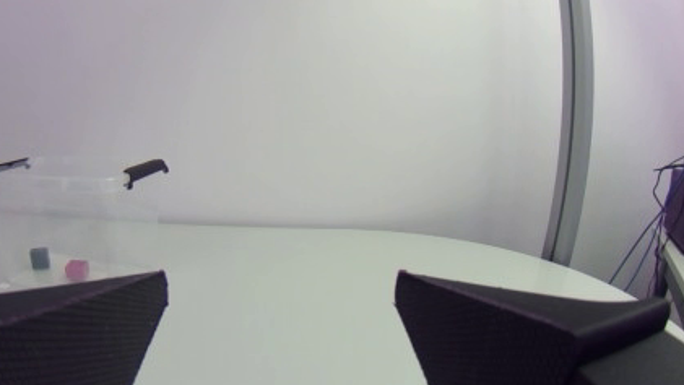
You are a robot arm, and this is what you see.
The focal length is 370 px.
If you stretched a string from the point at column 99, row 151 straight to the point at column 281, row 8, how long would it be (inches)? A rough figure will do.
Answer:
21 inches
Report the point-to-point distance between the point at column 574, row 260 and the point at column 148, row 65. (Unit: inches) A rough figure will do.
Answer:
49 inches
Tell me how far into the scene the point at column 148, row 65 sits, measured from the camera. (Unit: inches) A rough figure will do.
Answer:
27 inches
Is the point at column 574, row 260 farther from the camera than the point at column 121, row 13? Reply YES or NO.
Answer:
YES
